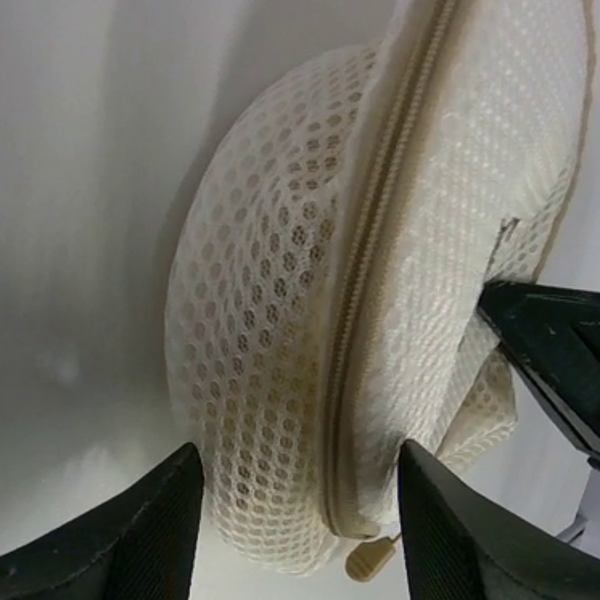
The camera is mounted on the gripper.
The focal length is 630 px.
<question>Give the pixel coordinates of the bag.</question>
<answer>279,309</answer>
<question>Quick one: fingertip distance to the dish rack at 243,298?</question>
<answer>I don't see any dish rack in this image.</answer>
